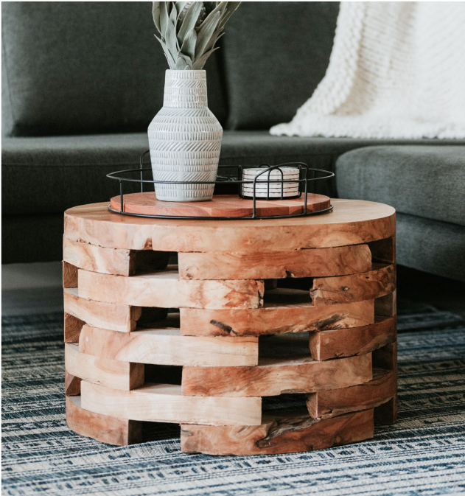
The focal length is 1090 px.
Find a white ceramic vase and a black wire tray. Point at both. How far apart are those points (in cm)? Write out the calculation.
White ceramic vase: pixel (185, 139), depth: about 181.3 cm
Black wire tray: pixel (231, 180), depth: about 186.3 cm
Offset in the image plane: about 10.1 cm
Depth offset = 186.3 - 181.3 = 5.0 cm
Straight-line distance = sqrt(offset in the image plane^2 + depth offset^2) = sqrt(10.1^2 + 5.0^2) = 11.3 cm
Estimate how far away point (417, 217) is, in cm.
233.2
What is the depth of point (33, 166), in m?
2.341
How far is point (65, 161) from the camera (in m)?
2.370
